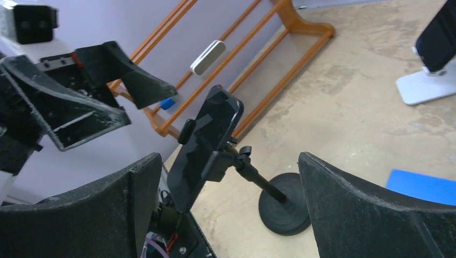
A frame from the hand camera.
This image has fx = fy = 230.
Input: How far ahead of the fingertips, along the gripper's axis, is the black phone at 220,112?
Output: 96 millimeters
Input: quick check: the black phone at 220,112 left or right of the tool tip
Output: Left
Input: Tell me whether the jaws would still fall short of the white stand at 423,87 once pushed 100 millimeters along their axis. Reply YES or NO.
Output: YES
Input: Tell me whether the white stand at 423,87 is left or right of the end effector.
Output: Right
